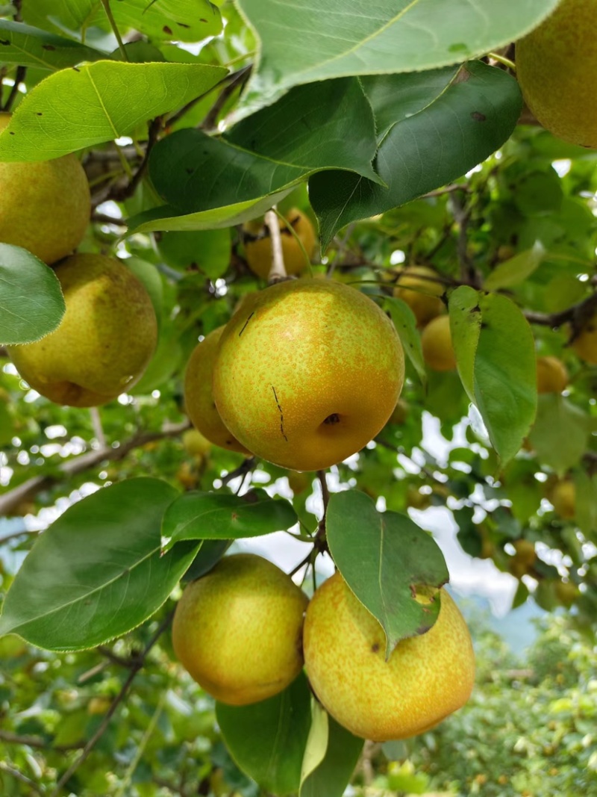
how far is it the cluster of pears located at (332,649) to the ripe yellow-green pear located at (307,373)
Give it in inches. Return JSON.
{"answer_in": 5.2}

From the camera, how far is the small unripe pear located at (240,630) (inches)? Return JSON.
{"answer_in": 17.5}

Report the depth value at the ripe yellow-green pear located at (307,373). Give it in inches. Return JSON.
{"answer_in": 14.8}

